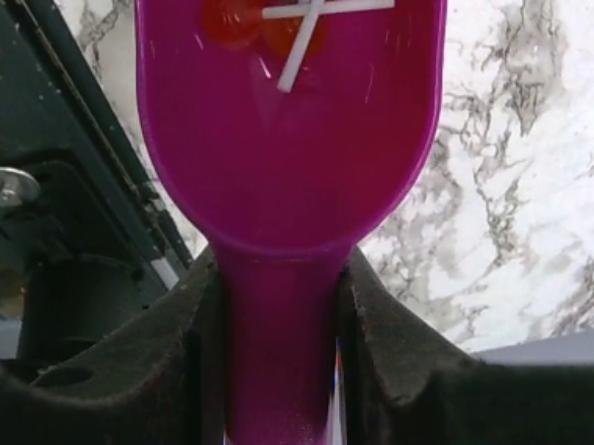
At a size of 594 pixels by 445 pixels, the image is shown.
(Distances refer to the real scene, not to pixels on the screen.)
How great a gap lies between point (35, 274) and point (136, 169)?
88 millimetres

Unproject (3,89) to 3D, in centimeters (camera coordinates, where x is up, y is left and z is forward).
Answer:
(6.0, 13.2, 27.4)

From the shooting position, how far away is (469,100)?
313 mm

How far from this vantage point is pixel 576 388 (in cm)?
4.1

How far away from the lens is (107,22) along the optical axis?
252 mm

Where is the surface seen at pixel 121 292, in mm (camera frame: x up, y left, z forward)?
(-12, 30, 106)

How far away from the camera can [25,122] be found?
0.291 m

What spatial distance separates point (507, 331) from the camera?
0.548 metres

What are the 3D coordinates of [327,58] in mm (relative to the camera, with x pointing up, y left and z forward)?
(34, -6, 126)

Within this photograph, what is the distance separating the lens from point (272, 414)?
0.125 metres

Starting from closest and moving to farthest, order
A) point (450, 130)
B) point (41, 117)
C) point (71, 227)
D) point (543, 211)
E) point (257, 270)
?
point (257, 270) < point (41, 117) < point (450, 130) < point (71, 227) < point (543, 211)

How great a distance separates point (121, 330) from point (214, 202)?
35 millimetres

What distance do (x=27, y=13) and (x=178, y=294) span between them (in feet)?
0.609

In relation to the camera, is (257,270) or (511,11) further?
(511,11)

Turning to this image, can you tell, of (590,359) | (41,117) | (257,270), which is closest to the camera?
(257,270)

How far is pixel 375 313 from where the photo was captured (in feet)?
0.338

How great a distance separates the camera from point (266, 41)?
0.126m

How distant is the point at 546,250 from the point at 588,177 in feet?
0.274

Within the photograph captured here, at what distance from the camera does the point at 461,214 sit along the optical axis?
1.297 feet

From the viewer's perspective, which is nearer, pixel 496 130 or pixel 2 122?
pixel 2 122

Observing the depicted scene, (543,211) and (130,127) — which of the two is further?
(543,211)

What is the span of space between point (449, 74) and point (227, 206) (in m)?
0.211
